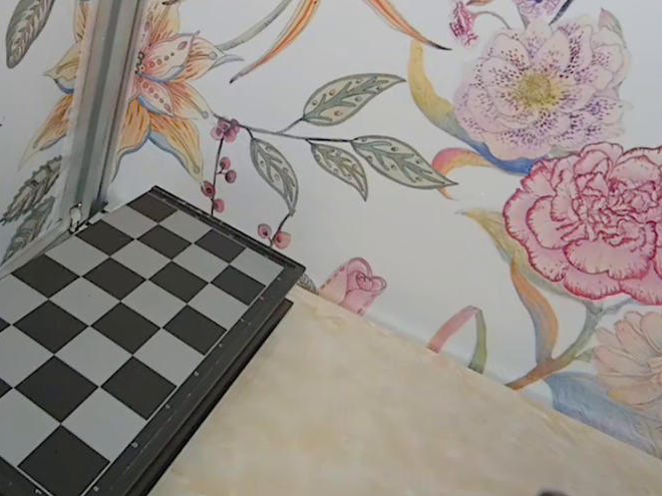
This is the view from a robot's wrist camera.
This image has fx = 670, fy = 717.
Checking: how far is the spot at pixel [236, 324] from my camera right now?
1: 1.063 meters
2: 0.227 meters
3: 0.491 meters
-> 3
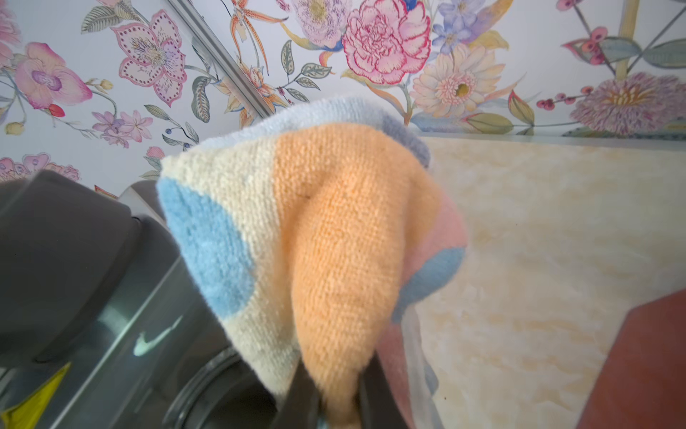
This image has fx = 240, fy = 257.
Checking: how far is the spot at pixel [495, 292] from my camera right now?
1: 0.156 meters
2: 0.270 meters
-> 2
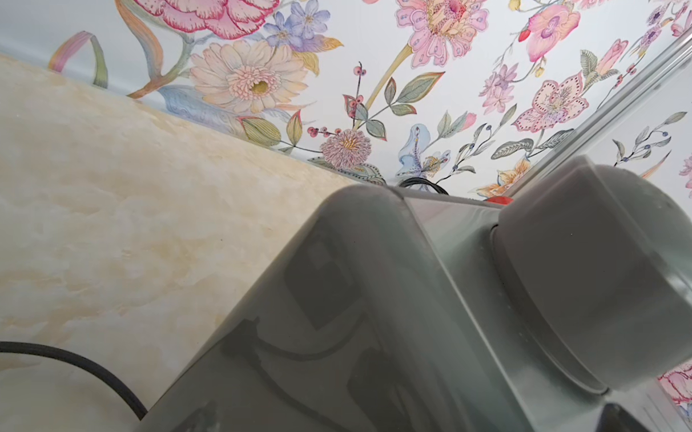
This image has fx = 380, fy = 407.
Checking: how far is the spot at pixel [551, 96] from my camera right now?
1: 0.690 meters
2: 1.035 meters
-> 1
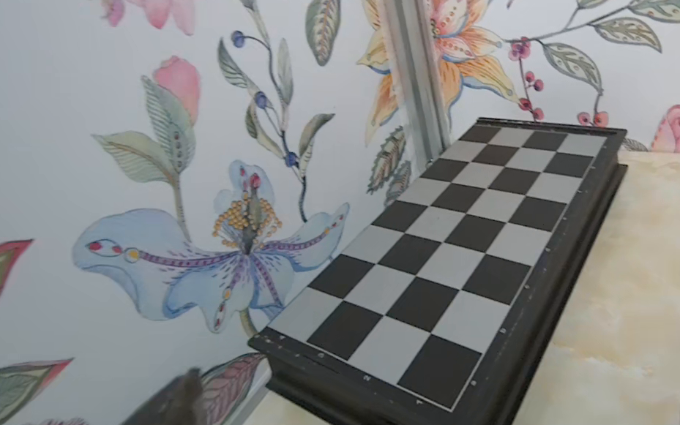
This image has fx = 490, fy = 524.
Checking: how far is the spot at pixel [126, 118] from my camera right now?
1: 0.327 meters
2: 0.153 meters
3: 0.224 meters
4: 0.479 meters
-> 1
